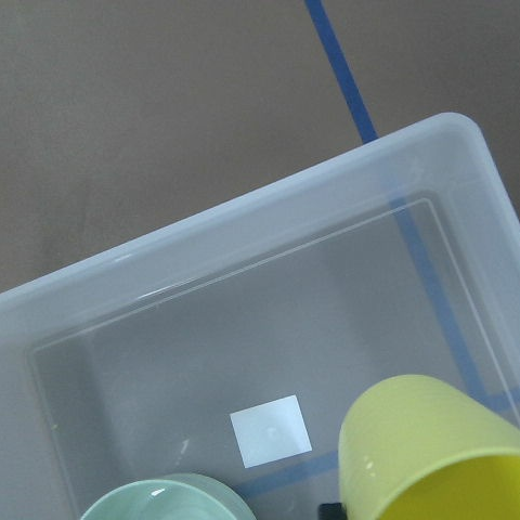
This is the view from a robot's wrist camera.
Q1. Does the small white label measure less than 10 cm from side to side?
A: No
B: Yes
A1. B

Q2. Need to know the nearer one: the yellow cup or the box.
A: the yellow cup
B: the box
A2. A

